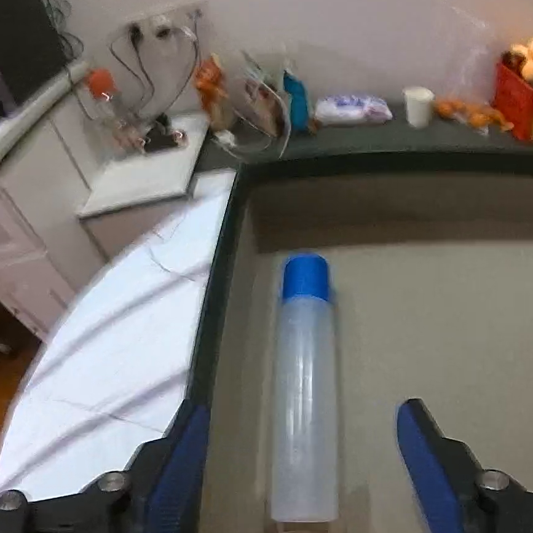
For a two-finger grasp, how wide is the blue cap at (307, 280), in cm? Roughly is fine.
2 centimetres
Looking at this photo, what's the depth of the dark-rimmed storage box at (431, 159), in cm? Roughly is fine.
19 centimetres
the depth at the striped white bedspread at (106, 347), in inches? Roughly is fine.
8 inches
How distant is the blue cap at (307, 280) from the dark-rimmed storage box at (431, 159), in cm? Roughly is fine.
10 centimetres
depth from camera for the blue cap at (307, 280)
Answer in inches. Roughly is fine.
7 inches
